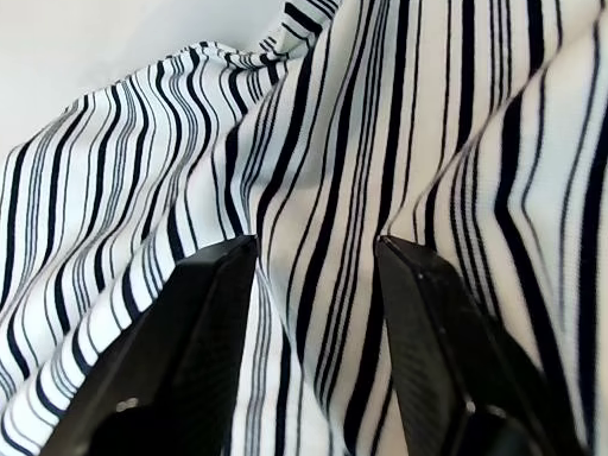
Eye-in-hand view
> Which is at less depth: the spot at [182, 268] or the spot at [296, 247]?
spot at [182, 268]
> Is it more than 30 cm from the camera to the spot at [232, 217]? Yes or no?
No
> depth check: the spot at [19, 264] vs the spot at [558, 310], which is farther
spot at [19, 264]
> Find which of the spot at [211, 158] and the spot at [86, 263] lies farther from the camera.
spot at [86, 263]
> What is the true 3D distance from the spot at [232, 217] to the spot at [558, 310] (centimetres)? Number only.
10.1
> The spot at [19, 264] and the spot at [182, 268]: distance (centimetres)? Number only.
19.3
